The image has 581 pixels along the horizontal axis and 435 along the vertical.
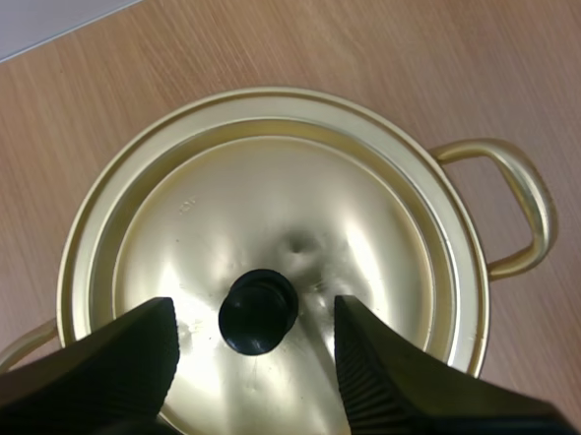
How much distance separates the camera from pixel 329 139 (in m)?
0.155

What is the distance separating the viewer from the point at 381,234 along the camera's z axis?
0.504ft

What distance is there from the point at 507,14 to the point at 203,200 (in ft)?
0.666

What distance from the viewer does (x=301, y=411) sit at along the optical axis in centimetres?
15.0

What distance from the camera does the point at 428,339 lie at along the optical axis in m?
0.152

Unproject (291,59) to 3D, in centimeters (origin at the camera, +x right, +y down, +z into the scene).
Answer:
(0.1, -9.3, 22.3)

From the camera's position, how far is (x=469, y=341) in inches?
5.75

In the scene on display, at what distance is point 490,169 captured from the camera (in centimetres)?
21.4

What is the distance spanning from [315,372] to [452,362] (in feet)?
0.174

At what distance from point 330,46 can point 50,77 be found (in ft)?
0.556

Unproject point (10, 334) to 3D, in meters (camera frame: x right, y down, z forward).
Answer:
(-0.167, 0.070, 0.230)

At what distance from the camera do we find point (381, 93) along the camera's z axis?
0.219 meters

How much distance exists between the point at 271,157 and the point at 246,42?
0.342ft

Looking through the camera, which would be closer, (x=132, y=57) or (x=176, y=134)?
(x=176, y=134)

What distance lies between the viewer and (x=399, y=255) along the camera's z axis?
15.4 centimetres

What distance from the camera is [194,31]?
0.226m

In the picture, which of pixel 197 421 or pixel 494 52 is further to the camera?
pixel 494 52

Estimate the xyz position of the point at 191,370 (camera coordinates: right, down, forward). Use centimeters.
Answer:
(-4.0, 6.2, 15.5)

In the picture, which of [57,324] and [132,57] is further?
[132,57]

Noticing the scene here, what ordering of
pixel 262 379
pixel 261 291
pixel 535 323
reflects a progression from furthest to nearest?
pixel 535 323, pixel 262 379, pixel 261 291

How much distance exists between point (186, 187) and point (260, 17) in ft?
0.411

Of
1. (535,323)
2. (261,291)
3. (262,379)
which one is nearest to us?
(261,291)

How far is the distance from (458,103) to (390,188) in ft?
0.328
